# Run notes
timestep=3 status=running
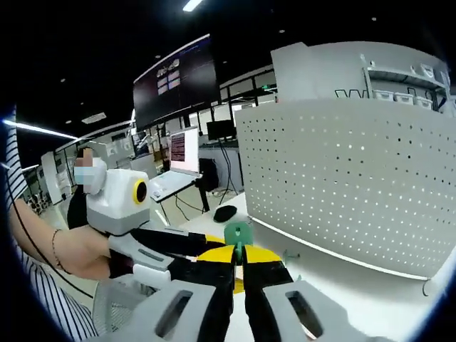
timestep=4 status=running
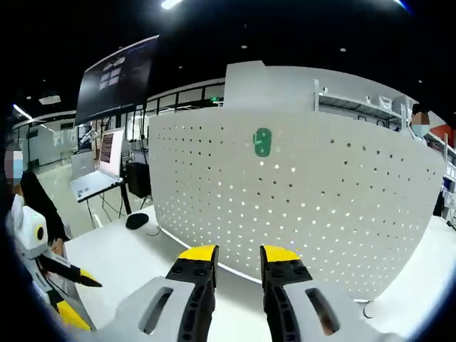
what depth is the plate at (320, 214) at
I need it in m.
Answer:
0.20
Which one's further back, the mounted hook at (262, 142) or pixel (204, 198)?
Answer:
pixel (204, 198)
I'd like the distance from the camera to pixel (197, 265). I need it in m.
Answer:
0.07
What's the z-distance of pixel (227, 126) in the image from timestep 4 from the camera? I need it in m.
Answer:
0.25
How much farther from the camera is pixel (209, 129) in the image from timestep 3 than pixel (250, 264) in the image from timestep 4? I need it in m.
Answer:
2.49
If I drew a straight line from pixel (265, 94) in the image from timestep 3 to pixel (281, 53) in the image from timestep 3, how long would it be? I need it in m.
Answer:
1.35
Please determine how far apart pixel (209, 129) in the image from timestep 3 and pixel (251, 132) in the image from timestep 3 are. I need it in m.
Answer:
2.56
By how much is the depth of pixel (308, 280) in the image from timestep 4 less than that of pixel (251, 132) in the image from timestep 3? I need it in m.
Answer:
0.35
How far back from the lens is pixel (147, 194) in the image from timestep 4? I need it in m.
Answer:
2.30
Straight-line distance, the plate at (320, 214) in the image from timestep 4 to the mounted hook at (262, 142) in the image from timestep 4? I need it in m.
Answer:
0.15
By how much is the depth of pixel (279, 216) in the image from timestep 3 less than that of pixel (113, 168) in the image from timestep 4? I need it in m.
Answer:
0.13
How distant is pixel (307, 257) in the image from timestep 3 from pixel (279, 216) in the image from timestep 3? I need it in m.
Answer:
0.15
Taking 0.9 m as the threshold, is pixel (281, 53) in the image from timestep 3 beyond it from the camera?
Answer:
Yes
